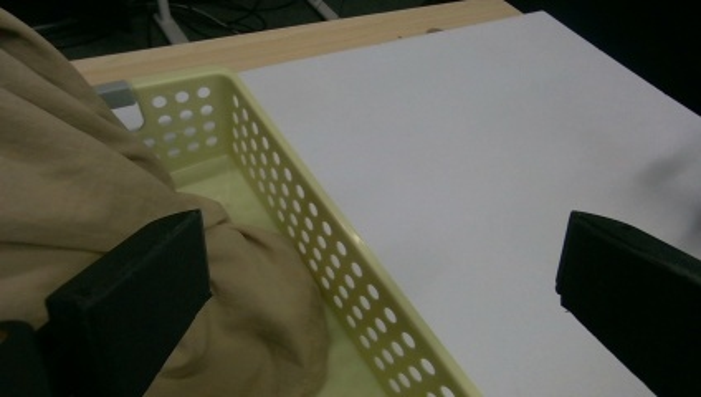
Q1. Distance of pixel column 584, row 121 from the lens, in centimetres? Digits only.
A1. 47.3

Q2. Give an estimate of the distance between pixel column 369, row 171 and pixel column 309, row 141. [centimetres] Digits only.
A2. 6.6

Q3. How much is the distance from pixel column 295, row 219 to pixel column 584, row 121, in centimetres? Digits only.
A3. 43.1

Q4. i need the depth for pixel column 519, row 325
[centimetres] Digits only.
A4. 28.4

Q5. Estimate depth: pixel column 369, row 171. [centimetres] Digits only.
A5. 34.7

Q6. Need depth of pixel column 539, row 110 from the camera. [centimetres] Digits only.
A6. 46.8

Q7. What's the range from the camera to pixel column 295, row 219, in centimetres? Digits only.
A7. 25.0

